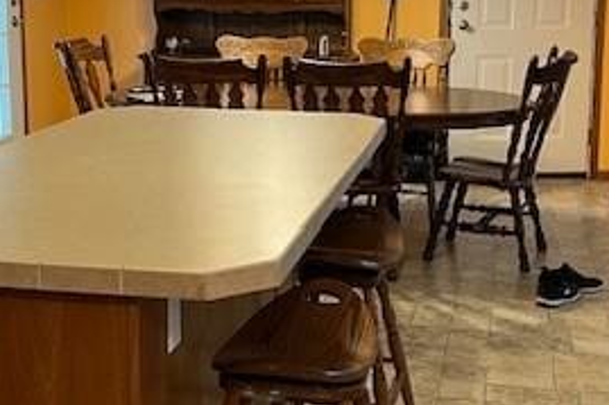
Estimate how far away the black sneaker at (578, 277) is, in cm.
436.3
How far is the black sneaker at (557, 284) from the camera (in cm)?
424.2
